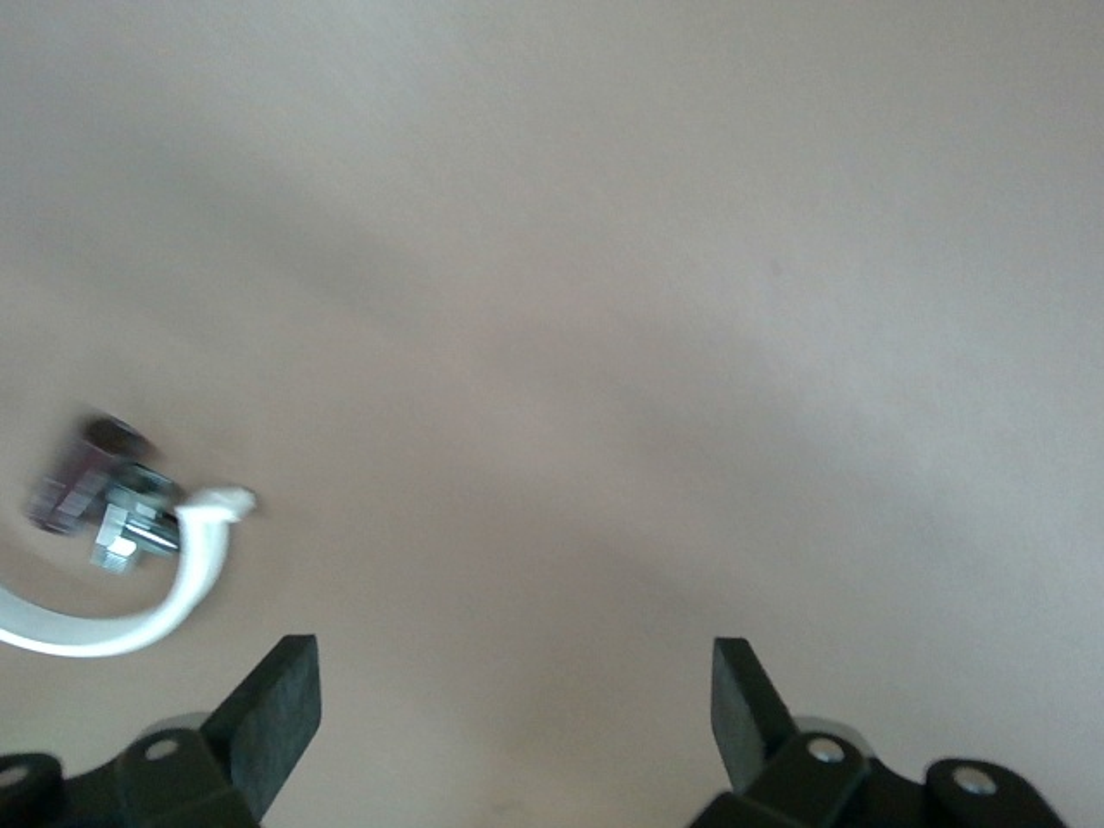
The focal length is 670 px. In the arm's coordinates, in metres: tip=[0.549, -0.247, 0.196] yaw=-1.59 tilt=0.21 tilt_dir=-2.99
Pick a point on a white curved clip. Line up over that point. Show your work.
White curved clip: pixel (37, 628)
Going straight down, the gripper lands at: (523, 424)
Offset right in the picture: about -0.282 m
Offset up in the picture: about -0.111 m
Picture right, in the arm's axes = (cos(yaw), sin(yaw)) = (cos(-1.59), sin(-1.59)) = (-0.019, -1.000)
Picture up, in the arm's axes = (-sin(yaw), cos(yaw)) = (1.000, -0.019)
Move = offset right * picture right + offset up * picture up = -0.282 * (-0.019, -1.000) + (-0.111) * (1.000, -0.019) = (-0.106, 0.284) m
Goal = tip + move = (0.549, -0.247) + (-0.106, 0.284) = (0.443, 0.037) m
Length of the move = sqrt((-0.106)^2 + 0.284^2) = 0.303 m
Already lined up (within 0.02 m)? 0.303 >= 0.02, so no
